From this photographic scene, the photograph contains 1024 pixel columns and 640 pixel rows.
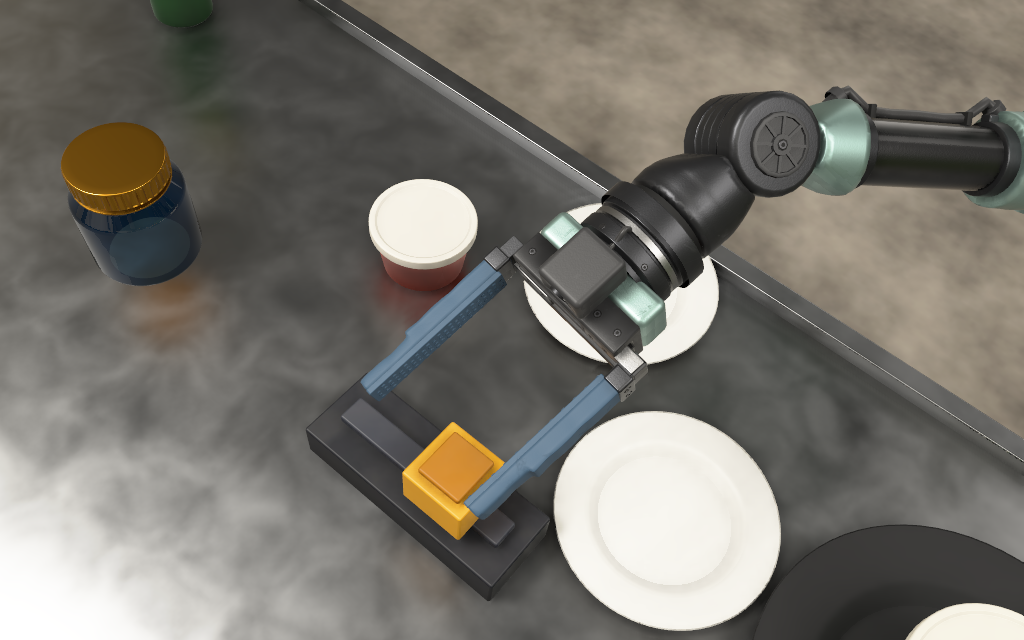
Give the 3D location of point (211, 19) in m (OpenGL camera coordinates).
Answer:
(-0.313, 0.313, -0.958)

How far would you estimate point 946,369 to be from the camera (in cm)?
187.7

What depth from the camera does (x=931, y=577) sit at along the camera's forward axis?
666mm

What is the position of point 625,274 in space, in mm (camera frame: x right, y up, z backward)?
(60, 24, -483)

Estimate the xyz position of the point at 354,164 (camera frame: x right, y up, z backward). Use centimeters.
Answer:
(-14.8, 14.6, -86.4)

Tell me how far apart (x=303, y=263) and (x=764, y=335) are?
404 mm

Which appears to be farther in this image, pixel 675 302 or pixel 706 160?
pixel 675 302

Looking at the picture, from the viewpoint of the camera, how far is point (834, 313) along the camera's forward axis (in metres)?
1.933

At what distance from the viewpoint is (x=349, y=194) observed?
84.3 cm

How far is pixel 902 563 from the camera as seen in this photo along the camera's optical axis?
669 millimetres

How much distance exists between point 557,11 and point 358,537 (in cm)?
199.6

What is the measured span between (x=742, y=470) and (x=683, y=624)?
0.431 feet

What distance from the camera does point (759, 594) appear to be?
65.1 cm

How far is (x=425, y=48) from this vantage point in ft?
7.490

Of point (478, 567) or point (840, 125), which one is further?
point (478, 567)

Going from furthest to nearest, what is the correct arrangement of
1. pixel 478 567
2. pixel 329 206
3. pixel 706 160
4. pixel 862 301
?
pixel 862 301 → pixel 329 206 → pixel 478 567 → pixel 706 160

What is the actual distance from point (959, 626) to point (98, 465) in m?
0.605

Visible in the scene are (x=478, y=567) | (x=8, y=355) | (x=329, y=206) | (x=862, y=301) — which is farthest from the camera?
(x=862, y=301)

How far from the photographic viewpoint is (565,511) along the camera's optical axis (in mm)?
676

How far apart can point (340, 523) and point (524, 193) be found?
35.5 centimetres

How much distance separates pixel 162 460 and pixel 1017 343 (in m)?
1.814

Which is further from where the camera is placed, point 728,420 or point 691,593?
point 728,420

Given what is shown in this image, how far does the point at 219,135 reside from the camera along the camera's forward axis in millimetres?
870
